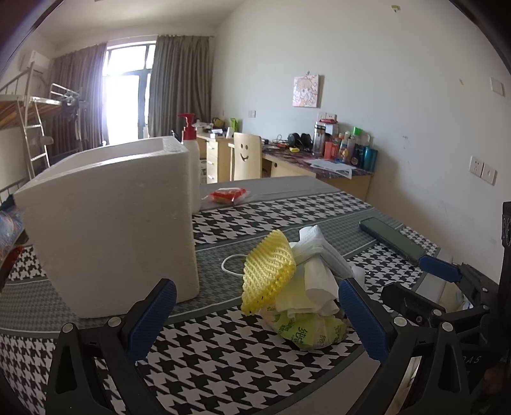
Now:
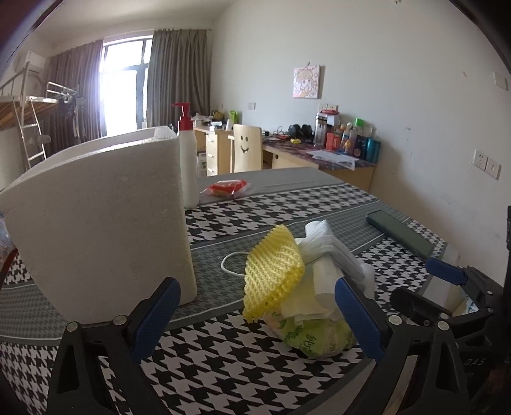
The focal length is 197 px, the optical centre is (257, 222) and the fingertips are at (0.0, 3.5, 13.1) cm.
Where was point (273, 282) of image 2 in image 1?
[268, 279]
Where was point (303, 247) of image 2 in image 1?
[296, 250]
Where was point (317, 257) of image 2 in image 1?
[308, 258]
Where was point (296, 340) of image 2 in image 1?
[289, 332]
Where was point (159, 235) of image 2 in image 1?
[169, 236]
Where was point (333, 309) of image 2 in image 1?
[322, 305]
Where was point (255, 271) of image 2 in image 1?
[252, 271]
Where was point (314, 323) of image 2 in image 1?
[305, 316]
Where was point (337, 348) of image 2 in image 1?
[326, 340]
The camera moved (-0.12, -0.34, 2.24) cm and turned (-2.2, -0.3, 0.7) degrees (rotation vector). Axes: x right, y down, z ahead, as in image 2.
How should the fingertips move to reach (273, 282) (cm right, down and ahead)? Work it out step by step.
Match in image 1: (268, 279)
Lens distortion: too large to triangulate
Depth ~ 14.7 cm
Right of the camera ~ 1.3 cm
Down from the camera ~ 4.7 cm
From the fingertips = (right, down, depth) - fingertips = (1.3, 4.7, 14.7) - (0.0, 3.5, 13.1) = (1.3, 1.2, 1.6) cm
Between the fingers? maybe
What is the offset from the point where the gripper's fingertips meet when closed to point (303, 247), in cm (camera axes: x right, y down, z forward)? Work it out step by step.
Match in image 1: (296, 250)
Lens distortion: small
With the camera's turn undone = (296, 250) rotated by (2.2, 0.3, -0.7) degrees = (297, 242)
Disparity in x = 297 - 303 = -6 px, too small to triangulate
Depth ~ 19.1 cm
Right of the camera ~ 4.6 cm
Down from the camera ~ 2.5 cm
From the fingertips = (right, down, depth) - fingertips = (4.6, 2.5, 19.1) - (0.0, 3.5, 13.1) = (4.6, -1.0, 6.0) cm
Between the fingers? no
